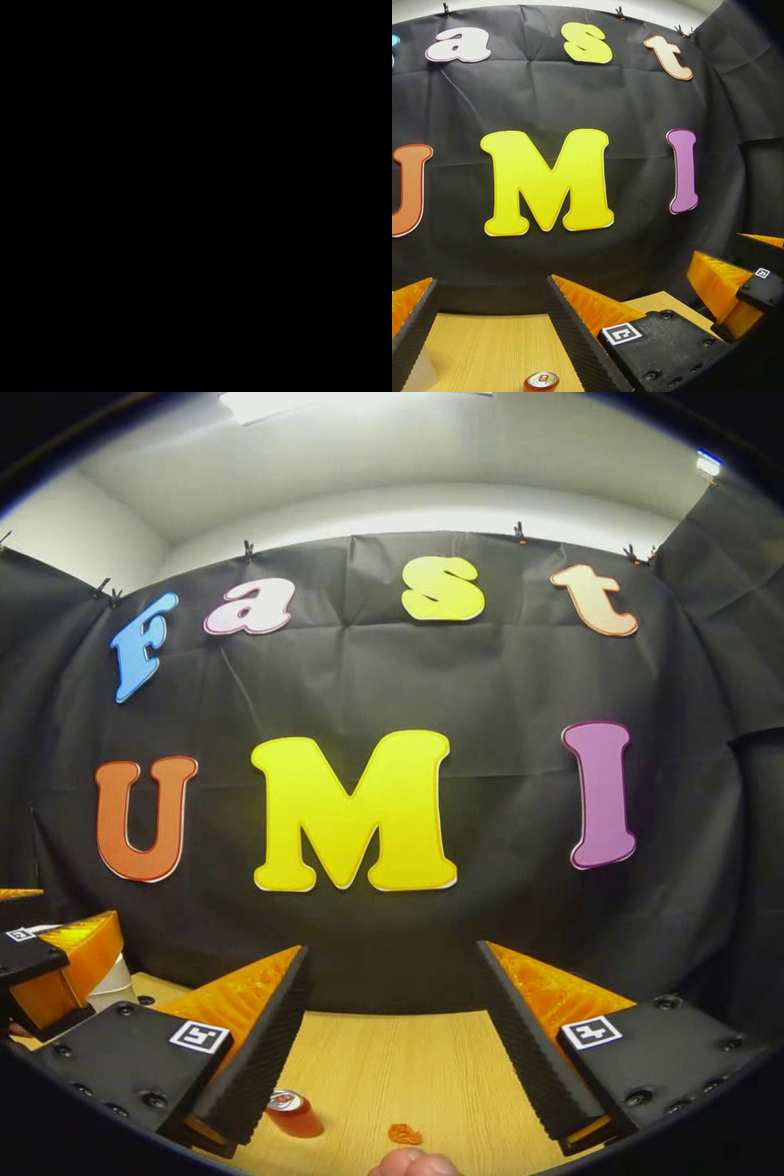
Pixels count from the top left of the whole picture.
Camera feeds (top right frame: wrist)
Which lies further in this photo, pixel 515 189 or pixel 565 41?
pixel 565 41

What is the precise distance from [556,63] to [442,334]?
0.982 metres

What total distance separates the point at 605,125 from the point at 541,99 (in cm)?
19.8

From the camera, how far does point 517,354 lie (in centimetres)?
41.7

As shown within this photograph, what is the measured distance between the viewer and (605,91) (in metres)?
0.635

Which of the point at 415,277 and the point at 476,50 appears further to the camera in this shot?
the point at 476,50

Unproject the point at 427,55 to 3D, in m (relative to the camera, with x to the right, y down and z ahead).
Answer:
(-0.447, -0.531, 0.442)

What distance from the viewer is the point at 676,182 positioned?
25.99 inches

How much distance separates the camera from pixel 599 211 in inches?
23.14

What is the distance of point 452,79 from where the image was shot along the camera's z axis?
478 mm

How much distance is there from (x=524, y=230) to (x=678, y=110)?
2.148 feet

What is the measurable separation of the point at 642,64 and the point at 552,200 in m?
0.681

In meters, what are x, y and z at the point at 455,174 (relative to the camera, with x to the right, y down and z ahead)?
(-0.323, -0.063, 0.475)

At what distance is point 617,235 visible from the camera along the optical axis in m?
0.615

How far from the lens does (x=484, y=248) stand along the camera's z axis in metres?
0.494

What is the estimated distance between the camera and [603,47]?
66.4 centimetres

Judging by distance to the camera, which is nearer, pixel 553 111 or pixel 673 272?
pixel 553 111

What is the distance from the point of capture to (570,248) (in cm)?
56.2

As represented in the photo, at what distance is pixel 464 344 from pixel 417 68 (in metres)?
0.961

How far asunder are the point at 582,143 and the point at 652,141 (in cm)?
23.9

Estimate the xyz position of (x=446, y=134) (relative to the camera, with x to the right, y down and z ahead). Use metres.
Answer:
(-0.356, -0.190, 0.475)
